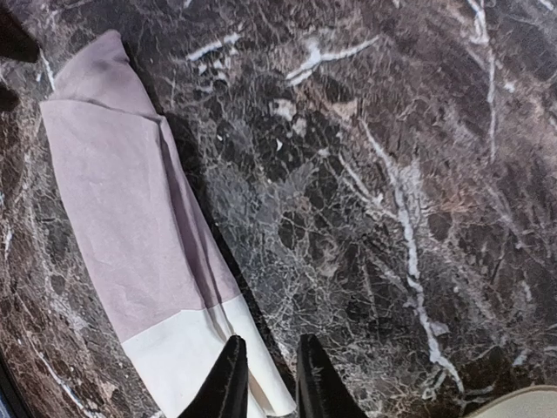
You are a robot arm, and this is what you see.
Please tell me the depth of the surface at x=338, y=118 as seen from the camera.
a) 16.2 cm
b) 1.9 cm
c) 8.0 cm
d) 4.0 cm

a)

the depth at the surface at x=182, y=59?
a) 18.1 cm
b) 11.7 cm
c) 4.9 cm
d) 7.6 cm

a)

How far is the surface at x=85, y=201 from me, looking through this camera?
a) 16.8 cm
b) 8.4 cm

a)

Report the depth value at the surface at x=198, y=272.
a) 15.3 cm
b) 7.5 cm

a)

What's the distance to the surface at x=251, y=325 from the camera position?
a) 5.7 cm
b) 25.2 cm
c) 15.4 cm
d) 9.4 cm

c)

